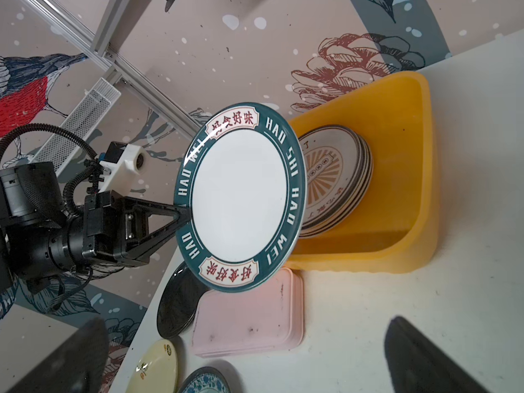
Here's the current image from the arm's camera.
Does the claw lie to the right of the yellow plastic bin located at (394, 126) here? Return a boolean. false
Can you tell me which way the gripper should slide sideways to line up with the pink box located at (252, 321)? right
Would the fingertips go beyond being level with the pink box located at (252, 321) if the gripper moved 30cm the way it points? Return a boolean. true
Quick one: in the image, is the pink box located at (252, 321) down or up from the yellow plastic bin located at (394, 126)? down
